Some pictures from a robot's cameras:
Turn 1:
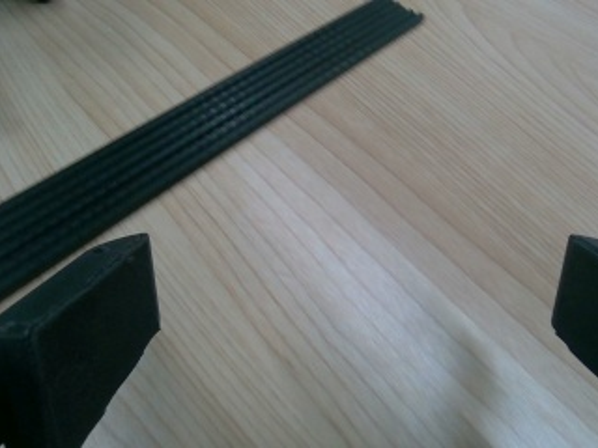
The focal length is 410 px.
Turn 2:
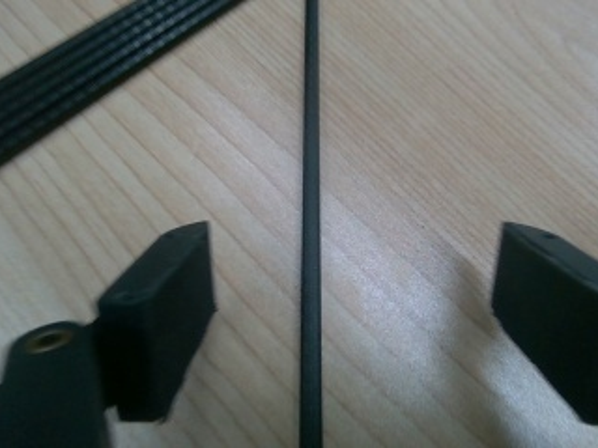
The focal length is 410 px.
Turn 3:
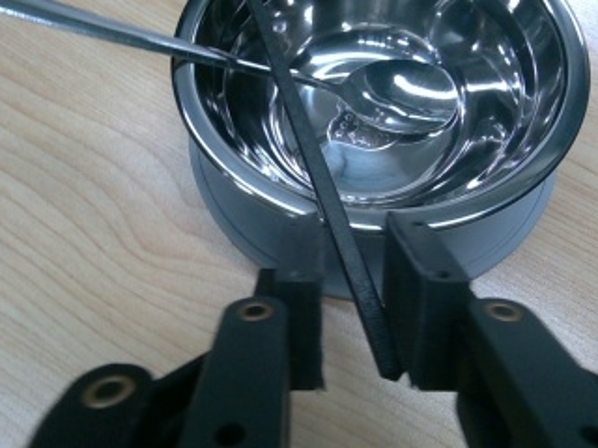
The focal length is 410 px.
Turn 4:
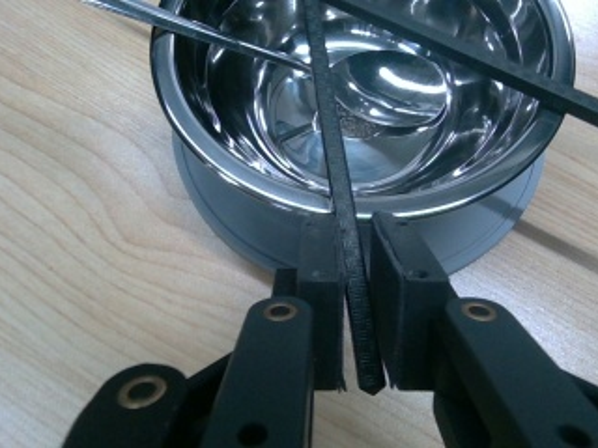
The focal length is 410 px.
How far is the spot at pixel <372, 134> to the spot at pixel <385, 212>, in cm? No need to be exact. 8
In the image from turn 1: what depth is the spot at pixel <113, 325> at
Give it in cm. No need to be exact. 7
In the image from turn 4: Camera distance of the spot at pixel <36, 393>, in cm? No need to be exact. 14
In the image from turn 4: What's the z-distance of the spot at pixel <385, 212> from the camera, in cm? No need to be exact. 9
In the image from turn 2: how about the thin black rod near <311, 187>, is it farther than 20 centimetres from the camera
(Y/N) N
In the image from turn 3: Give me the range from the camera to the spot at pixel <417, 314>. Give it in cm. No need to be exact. 7
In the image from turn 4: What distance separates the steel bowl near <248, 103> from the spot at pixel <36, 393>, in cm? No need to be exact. 13
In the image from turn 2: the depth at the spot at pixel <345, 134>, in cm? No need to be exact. 13
